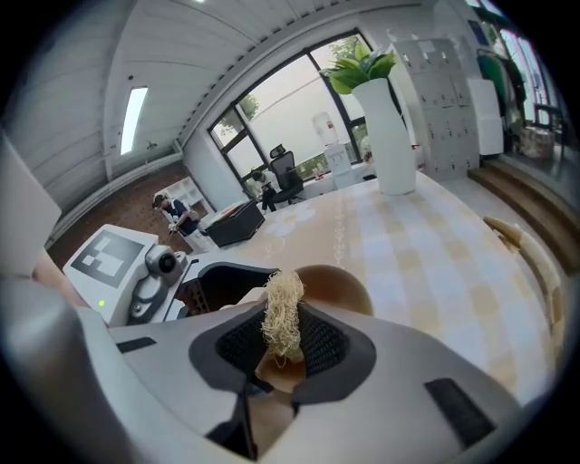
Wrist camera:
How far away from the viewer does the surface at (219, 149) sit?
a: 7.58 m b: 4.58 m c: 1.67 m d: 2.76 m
d
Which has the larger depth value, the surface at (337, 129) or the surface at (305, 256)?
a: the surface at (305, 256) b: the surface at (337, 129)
b
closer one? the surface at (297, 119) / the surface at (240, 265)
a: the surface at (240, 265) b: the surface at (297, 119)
a
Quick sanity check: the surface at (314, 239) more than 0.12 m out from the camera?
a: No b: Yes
b
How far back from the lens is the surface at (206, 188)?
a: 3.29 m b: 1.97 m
a
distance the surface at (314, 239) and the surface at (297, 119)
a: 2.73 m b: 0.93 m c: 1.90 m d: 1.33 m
a
